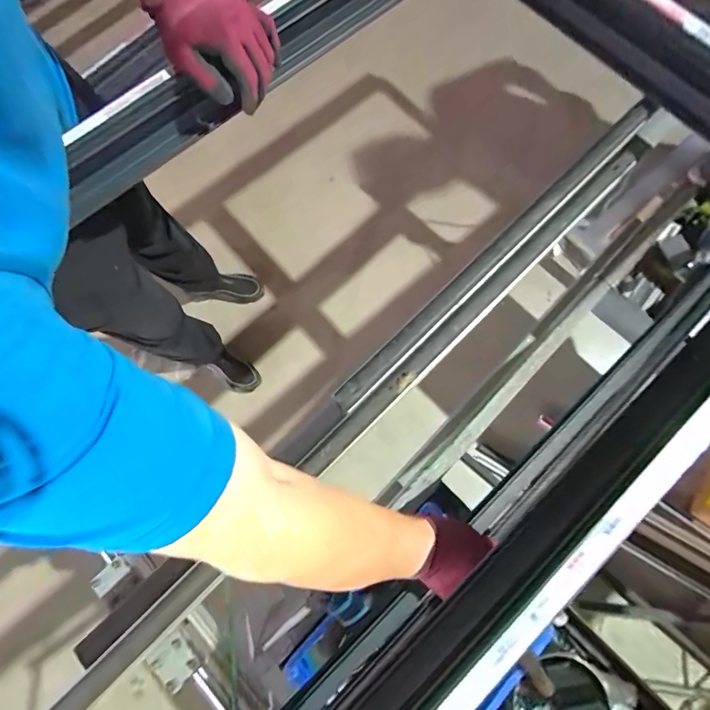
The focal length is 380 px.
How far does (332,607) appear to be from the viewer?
552 millimetres

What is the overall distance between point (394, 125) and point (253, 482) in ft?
5.00

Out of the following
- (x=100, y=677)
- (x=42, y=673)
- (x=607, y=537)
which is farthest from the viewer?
(x=42, y=673)

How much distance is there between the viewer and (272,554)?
271 mm

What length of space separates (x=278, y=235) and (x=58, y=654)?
148.7 cm

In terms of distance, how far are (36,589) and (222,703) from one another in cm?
113.3

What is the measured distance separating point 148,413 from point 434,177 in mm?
1489

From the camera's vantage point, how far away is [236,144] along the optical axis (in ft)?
4.08

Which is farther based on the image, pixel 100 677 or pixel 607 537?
pixel 100 677

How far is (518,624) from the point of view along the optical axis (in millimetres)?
342

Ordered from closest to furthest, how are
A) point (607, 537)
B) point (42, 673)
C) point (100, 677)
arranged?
1. point (607, 537)
2. point (100, 677)
3. point (42, 673)

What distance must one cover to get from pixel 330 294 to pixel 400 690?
110.6 cm

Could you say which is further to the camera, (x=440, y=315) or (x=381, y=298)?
(x=381, y=298)

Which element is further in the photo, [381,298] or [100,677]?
[381,298]

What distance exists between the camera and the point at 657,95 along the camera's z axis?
0.59 meters

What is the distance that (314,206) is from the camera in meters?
1.41

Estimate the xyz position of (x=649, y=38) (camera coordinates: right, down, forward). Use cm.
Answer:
(42.0, -45.3, 55.9)

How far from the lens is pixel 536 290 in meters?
1.39

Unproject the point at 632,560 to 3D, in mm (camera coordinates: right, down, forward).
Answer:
(927, 686, 1324)

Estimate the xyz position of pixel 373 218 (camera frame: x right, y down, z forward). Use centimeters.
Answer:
(7.0, -52.2, 146.3)

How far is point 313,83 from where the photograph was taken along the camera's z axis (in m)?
1.11

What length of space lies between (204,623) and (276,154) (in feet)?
4.20

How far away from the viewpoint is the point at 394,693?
516 mm
